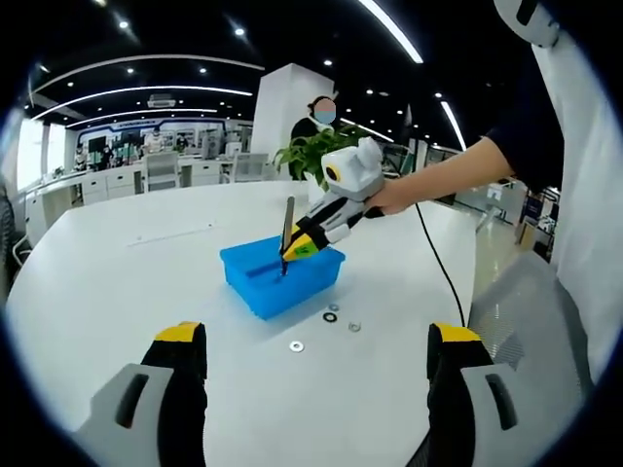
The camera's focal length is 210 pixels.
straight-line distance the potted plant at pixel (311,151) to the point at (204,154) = 3.0 m.
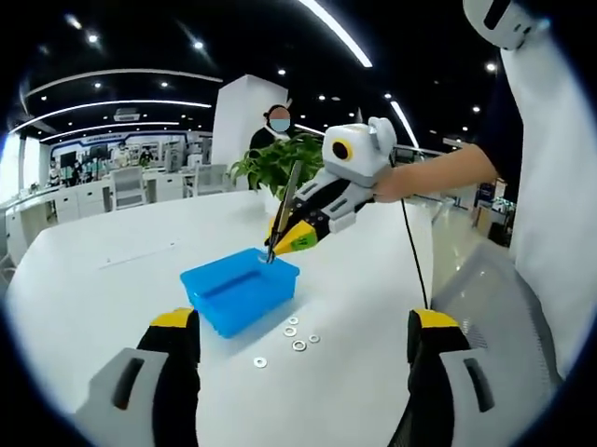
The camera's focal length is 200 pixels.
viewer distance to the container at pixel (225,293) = 0.3 m.
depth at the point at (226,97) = 3.1 m.
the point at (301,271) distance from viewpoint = 0.4 m.
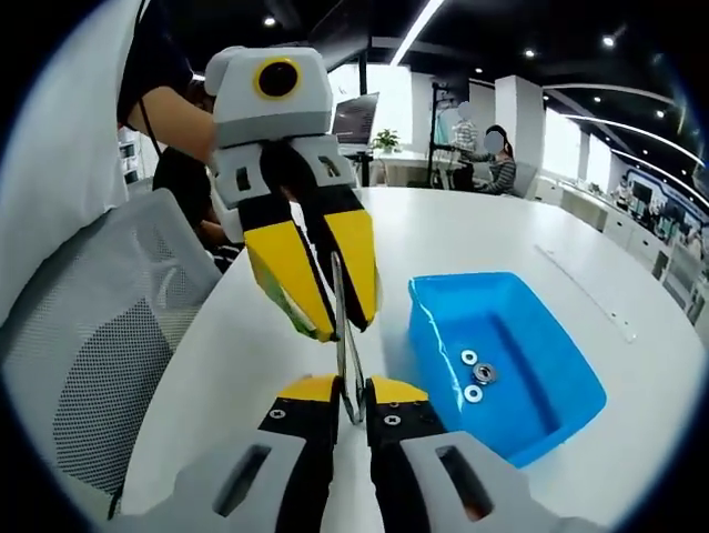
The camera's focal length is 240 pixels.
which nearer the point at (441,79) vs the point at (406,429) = The point at (406,429).
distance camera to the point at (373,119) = 0.7 m.
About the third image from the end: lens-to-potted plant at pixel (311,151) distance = 0.7 m.
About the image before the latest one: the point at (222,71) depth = 2.7 m.
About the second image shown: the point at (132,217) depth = 0.6 m.
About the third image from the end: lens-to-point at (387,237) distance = 0.6 m.
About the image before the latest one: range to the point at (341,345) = 0.2 m.
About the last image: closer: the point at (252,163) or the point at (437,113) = The point at (252,163).
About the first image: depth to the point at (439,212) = 1.2 m.
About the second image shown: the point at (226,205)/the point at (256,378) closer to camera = The point at (256,378).
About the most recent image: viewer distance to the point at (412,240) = 0.4 m.
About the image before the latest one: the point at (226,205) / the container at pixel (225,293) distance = 0.7 m.
